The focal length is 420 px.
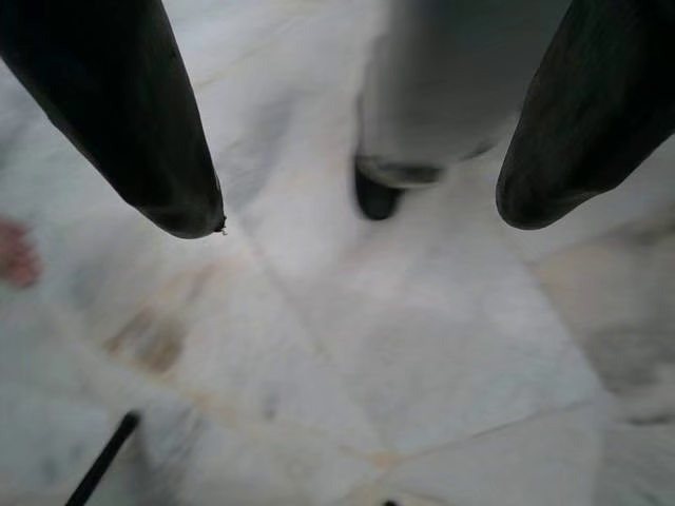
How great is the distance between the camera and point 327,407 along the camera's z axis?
0.635 meters

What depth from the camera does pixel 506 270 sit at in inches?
24.86

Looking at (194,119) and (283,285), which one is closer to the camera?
(194,119)

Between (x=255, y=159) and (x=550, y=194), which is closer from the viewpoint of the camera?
(x=550, y=194)

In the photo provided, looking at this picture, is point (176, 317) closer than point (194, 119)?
No

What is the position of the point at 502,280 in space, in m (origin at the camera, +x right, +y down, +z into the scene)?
(0.246, 0.032, 0.631)

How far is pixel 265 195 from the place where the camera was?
0.628 meters

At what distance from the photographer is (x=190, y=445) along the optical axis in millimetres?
633

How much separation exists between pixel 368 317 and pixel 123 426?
397 mm

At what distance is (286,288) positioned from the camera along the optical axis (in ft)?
2.072

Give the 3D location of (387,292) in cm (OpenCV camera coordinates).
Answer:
(7.3, 4.9, 63.1)

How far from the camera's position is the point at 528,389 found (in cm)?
63.7

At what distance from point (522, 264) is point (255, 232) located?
0.404 metres

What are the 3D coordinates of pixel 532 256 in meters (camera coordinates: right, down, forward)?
(0.293, -0.004, 0.635)

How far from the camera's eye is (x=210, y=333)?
631mm

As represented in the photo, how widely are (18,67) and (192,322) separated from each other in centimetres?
60.0

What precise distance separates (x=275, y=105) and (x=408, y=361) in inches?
16.97

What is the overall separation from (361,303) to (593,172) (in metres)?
0.565

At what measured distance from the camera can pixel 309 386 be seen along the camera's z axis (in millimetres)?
634

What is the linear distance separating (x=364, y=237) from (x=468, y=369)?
254mm

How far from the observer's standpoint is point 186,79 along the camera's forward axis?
2.99 inches
